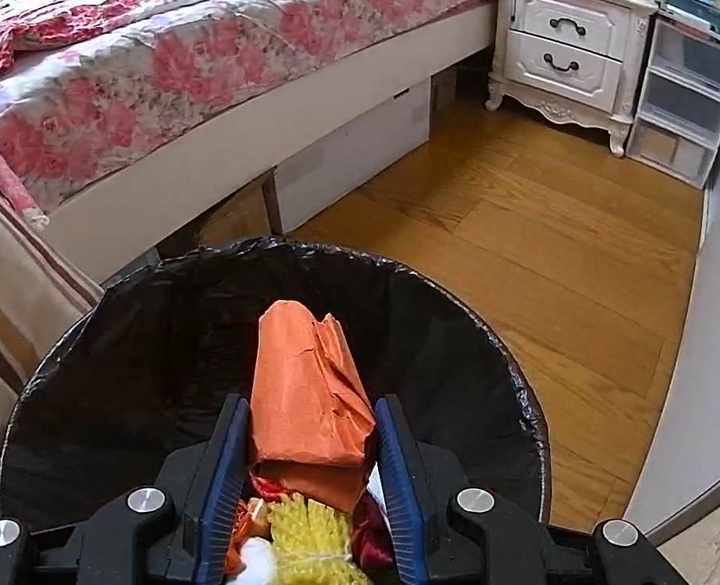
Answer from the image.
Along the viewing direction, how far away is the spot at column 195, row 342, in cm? It's 30.1 cm away.
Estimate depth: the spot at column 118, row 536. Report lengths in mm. Around 62 mm.
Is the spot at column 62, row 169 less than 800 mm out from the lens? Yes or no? yes
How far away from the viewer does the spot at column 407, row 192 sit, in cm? Somewhere near 128.9 cm.
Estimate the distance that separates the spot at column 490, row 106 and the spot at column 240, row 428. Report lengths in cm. Looks like 175.6 cm.
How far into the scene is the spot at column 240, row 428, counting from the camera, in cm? Approximately 10.2 cm.
